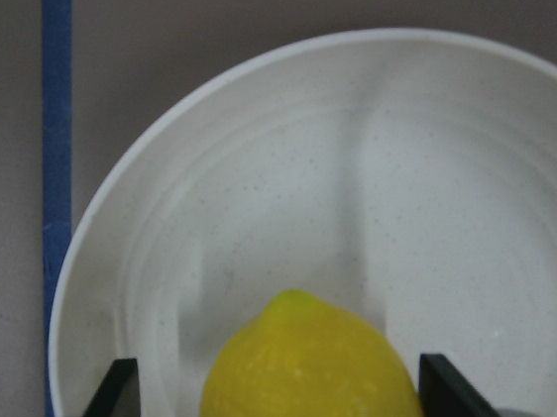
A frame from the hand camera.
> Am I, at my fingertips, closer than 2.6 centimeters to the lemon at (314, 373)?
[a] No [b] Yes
[a]
